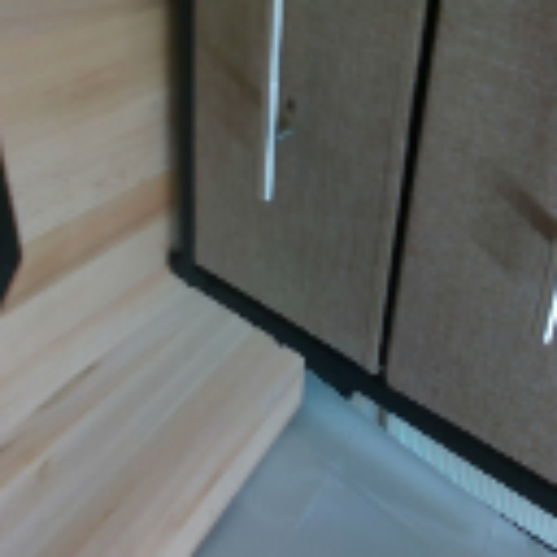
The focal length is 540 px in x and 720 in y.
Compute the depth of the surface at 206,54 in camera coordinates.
46.2 cm
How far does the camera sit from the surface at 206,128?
48.0 cm
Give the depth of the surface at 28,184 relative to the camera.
40.3 cm
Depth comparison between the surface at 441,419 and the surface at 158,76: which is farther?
The surface at 158,76
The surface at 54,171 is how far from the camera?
41.9 cm
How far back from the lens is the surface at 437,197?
38.3 cm
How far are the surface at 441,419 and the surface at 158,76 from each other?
33.1 cm
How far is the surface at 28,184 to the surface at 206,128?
15.2 cm
